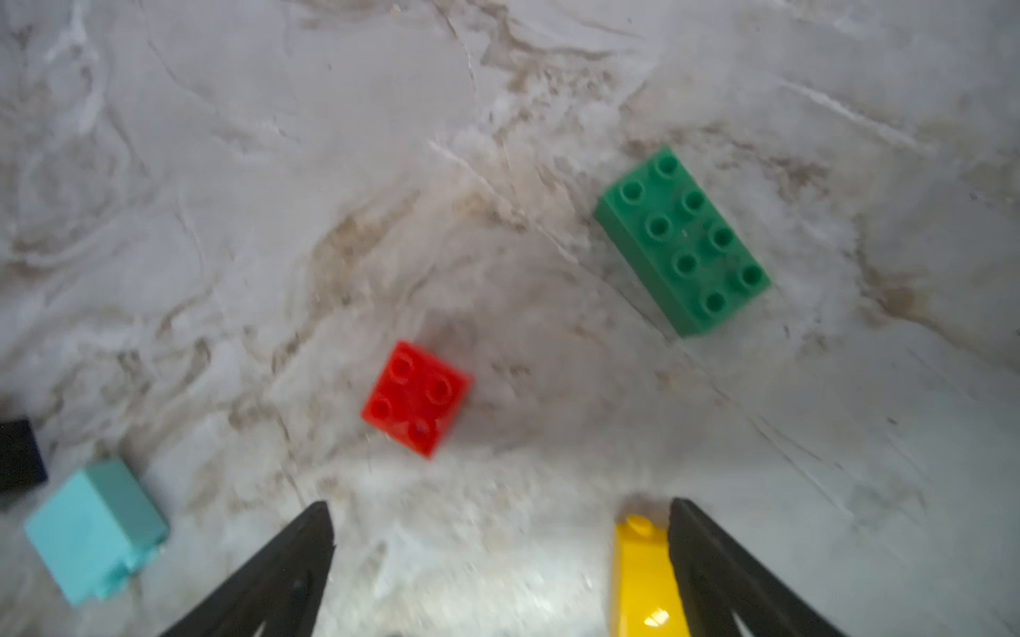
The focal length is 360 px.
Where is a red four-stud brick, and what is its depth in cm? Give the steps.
Location: (417, 398)
Opposite edges: (393, 439), (438, 359)
Span in pixels = √((438 - 393)² + (439 - 359)²) = 92 px
Physical span ≈ 3.3 cm
Depth = focal length × physical span / span in pixels = 360 × 3.3 / 92 = 12.9 cm
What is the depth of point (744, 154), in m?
0.157
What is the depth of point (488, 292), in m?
0.158
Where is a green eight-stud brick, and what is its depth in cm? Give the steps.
Location: (683, 240)
Opposite edges: (624, 176), (731, 316)
Span in pixels = √((731 - 624)² + (316 - 176)²) = 176 px
Physical span ≈ 6.2 cm
Depth = focal length × physical span / span in pixels = 360 × 6.2 / 176 = 12.7 cm
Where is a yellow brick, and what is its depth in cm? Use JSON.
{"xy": [643, 574], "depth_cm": 12.7}
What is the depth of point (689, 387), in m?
0.147
